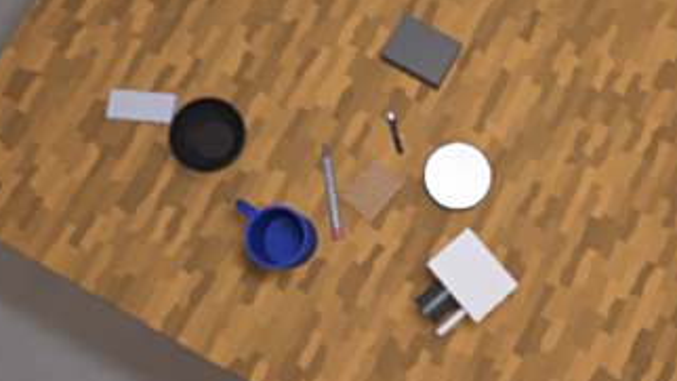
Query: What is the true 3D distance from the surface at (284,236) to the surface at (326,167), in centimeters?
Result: 10.1
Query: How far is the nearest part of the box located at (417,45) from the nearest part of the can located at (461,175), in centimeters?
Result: 7.4
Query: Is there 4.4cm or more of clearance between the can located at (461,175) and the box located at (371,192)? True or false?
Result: False
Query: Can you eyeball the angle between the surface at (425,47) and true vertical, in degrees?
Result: 90
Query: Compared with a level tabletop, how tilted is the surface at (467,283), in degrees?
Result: 0
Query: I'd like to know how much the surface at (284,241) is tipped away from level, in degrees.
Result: 0
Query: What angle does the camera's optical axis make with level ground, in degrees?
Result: 82
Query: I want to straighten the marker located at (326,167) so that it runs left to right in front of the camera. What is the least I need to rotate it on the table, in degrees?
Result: 81
